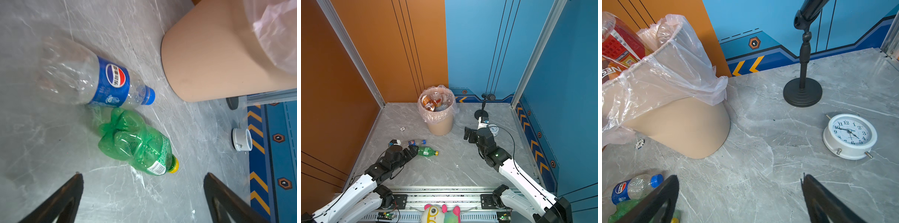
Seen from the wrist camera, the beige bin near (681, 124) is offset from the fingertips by 4.7in left.
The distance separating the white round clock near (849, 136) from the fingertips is 11.4in.
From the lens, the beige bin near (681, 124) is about 10.3in away.
